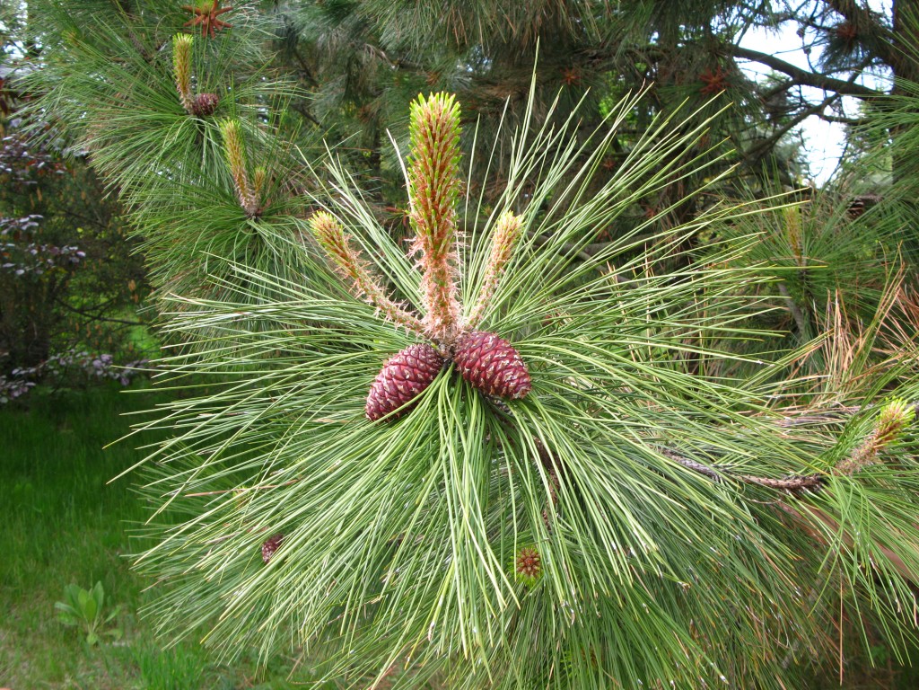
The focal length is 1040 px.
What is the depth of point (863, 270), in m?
2.01
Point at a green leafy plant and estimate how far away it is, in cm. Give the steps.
Pixel: (87, 612)
Endpoints: (64, 590), (118, 639)
Size in the image = √((118 - 64)² + (639 - 590)²) = 73 px
Real size ≈ 22.0 cm
Depth = focal length · real size / size in the image = 1040 · 22.0 / 73 = 313.4 cm
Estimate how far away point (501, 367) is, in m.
1.31
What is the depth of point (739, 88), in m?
2.54
